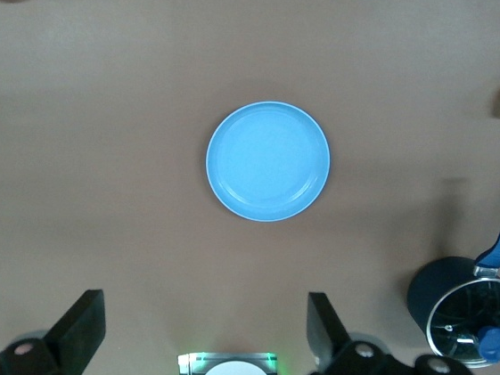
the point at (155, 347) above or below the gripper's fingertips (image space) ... Below.
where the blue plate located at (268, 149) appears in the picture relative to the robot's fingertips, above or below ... Above.
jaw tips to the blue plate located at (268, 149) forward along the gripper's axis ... 41.4 cm.
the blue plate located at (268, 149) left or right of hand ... Right.
